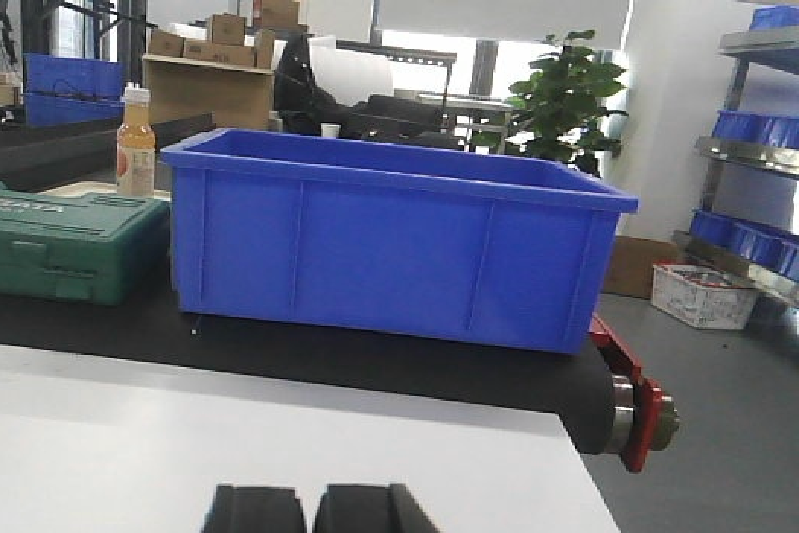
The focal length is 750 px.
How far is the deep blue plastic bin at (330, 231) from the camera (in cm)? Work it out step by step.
Real size ≈ 45.2 cm
Endpoints: (172, 214), (609, 261)
Size in the image = √((609 − 172)² + (261 − 214)²) = 440 px
Distance = focal length × real size ÷ size in the image = 750 × 45.2 ÷ 440 = 77.0 cm
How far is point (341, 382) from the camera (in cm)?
78.0
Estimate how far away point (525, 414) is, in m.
0.755
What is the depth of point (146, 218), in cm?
93.1
